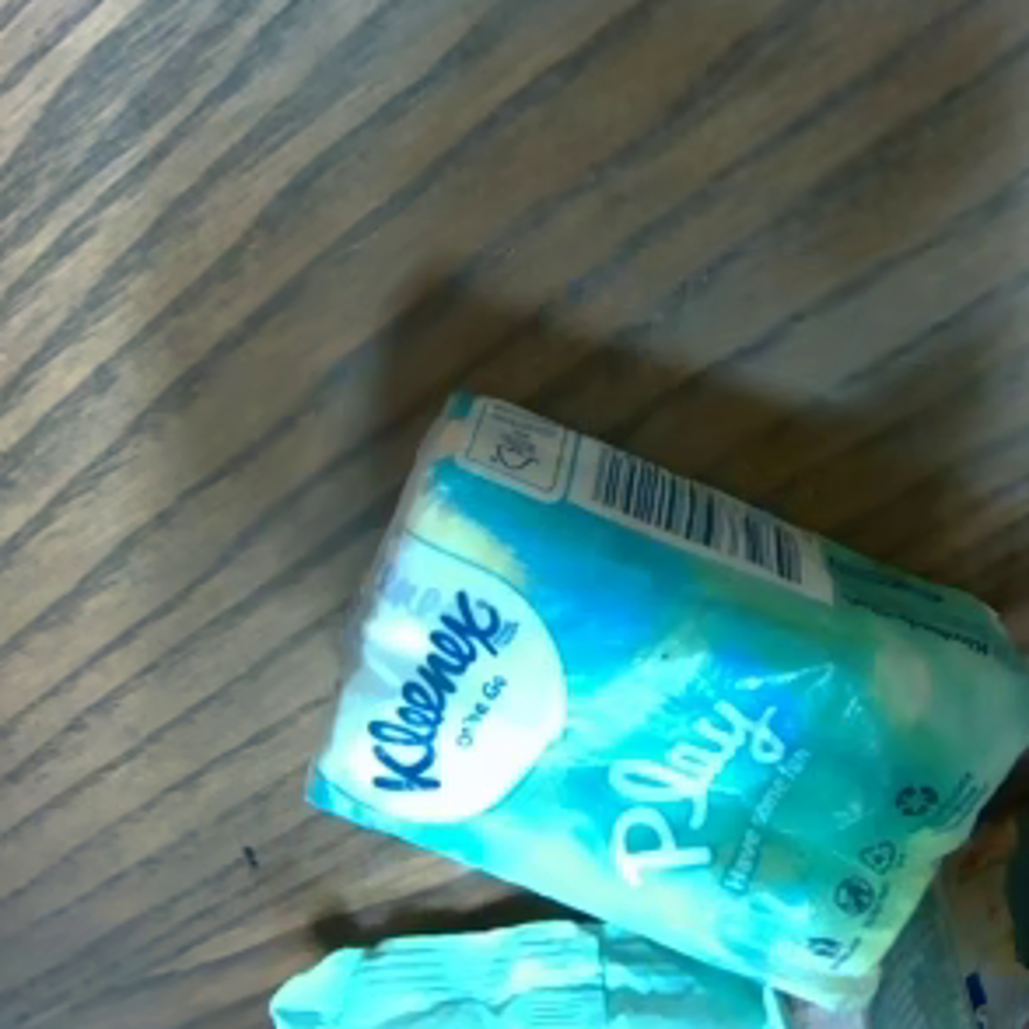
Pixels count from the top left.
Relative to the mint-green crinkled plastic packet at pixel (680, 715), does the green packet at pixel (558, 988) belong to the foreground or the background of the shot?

The background.

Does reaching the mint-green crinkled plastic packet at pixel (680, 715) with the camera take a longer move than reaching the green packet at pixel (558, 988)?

No.

